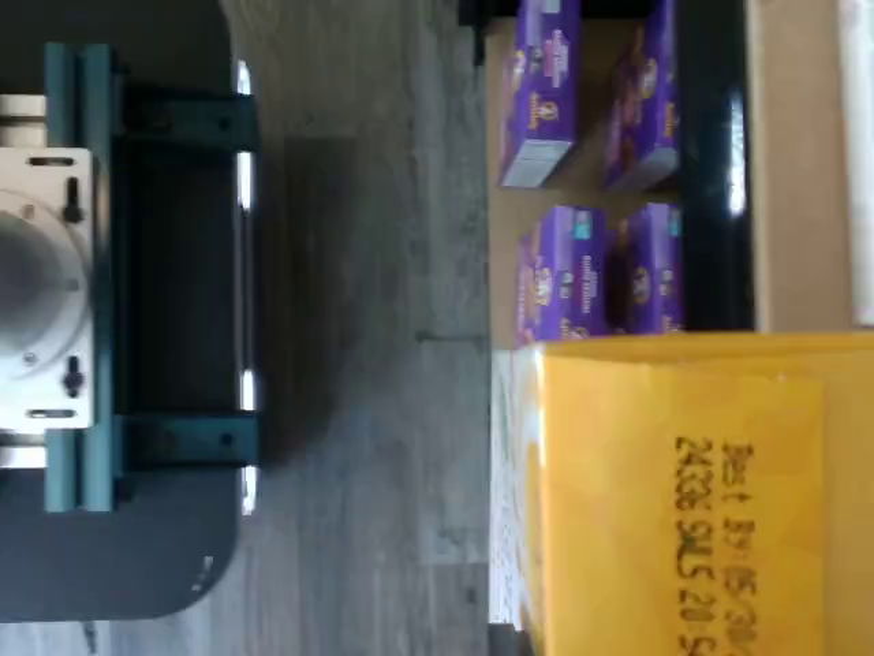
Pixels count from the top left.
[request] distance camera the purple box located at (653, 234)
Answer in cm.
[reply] Around 73.0 centimeters
